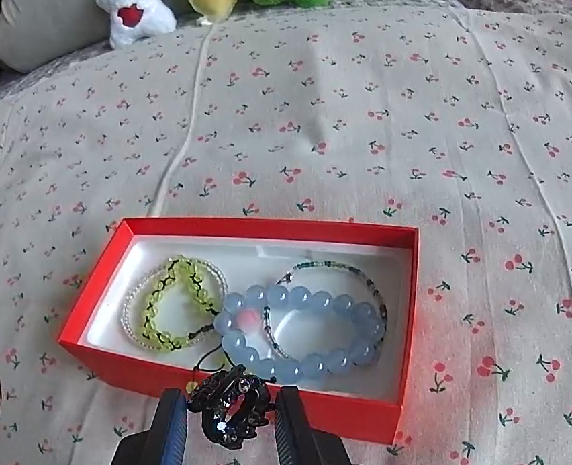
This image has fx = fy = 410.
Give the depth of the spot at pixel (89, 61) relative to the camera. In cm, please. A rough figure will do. About 50 centimeters
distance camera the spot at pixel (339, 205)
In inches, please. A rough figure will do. About 11 inches
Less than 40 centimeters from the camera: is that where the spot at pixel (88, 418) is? Yes
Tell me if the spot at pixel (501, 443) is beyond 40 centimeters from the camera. No
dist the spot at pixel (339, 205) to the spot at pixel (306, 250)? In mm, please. About 72 millimeters
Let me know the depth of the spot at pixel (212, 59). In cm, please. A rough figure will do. About 43 centimeters
